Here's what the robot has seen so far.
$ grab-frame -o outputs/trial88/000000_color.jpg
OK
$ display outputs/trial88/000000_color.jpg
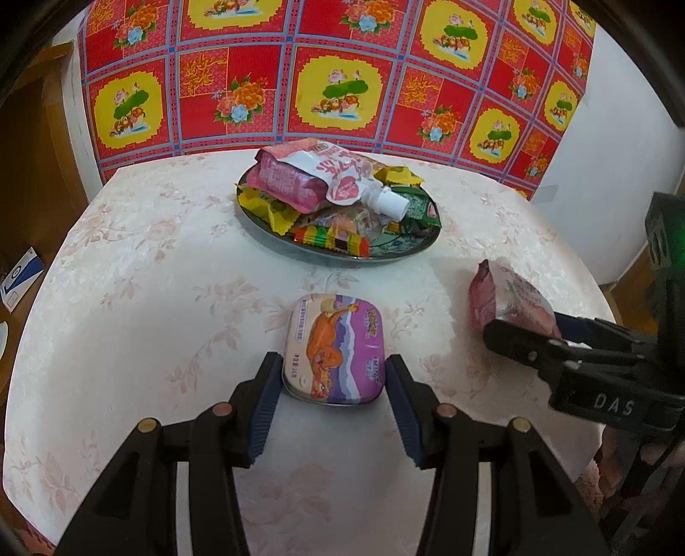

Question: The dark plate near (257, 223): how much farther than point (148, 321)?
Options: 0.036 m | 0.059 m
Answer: 0.036 m

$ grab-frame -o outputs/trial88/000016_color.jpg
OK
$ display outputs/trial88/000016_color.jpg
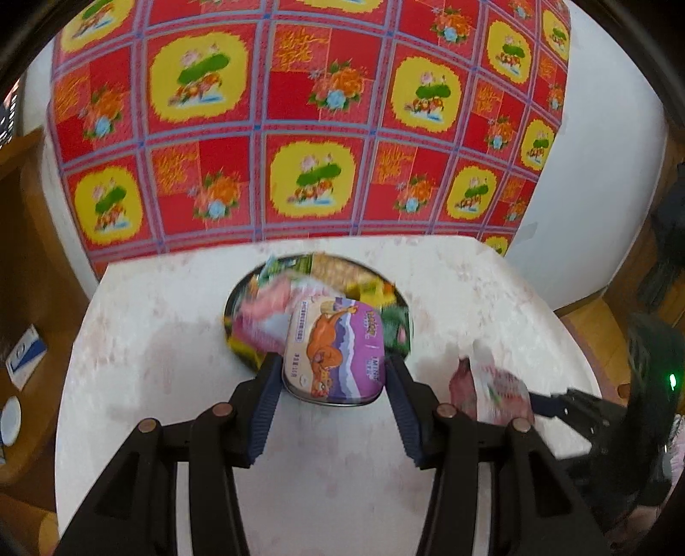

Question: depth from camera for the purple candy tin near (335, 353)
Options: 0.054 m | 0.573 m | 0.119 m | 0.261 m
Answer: 0.119 m

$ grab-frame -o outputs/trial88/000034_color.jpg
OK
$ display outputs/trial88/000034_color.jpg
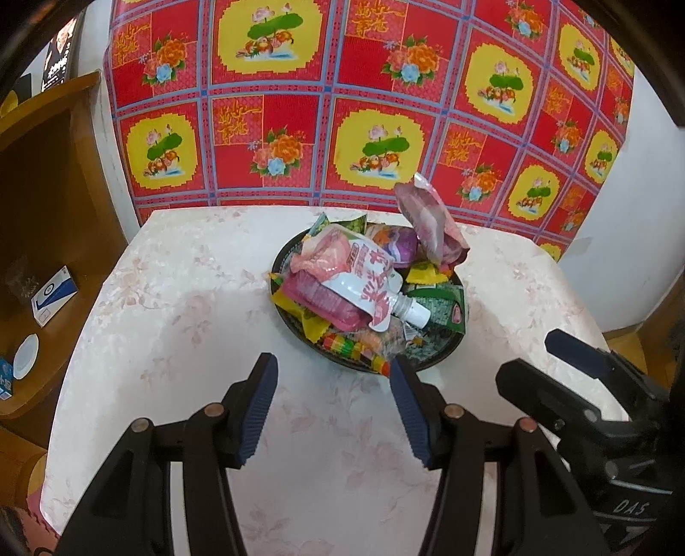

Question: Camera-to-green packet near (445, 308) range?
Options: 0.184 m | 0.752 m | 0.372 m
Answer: 0.184 m

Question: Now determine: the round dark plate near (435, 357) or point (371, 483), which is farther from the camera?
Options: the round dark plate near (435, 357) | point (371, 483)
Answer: the round dark plate near (435, 357)

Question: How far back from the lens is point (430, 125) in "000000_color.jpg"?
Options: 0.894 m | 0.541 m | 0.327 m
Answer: 0.327 m

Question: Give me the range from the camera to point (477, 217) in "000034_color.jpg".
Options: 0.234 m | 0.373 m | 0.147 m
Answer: 0.373 m

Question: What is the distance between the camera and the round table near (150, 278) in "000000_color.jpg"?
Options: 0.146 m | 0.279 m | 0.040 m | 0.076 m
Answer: 0.146 m

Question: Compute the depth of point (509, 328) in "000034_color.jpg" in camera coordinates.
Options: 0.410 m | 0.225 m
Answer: 0.225 m

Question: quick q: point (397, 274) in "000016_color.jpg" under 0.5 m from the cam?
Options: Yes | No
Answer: Yes

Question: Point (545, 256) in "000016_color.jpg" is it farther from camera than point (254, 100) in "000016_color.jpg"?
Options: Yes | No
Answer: Yes

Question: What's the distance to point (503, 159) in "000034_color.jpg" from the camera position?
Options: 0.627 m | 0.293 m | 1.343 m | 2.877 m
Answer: 0.293 m

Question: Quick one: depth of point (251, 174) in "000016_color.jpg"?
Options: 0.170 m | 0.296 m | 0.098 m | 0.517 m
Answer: 0.296 m

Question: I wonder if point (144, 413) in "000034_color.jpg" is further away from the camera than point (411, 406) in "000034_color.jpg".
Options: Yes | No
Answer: Yes

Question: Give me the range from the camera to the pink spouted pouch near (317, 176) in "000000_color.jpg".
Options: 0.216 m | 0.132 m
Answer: 0.132 m

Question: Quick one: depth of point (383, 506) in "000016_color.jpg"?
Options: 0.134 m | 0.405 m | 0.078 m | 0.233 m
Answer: 0.134 m

